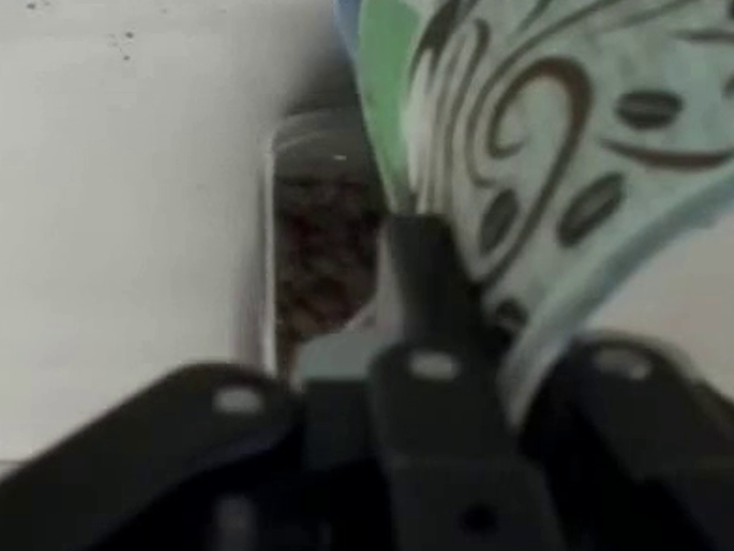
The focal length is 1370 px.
When the spot at <47, 360> and the spot at <103, 476> are compared by distance to the camera, the closer is the spot at <103, 476>.
From where the picture was taken, the spot at <122, 150> is about forty-three centimetres away.
The vector from the spot at <706, 135> to the spot at <424, 349> has a length of three centimetres.
Of the spot at <152, 295> and the spot at <706, 135>, the camera is closer to the spot at <706, 135>.
Out of the spot at <424, 349> and the spot at <23, 94>, closest to the camera is the spot at <424, 349>.
The 3D distance between the spot at <122, 150> and the spot at <152, 295> comes to seven centimetres.
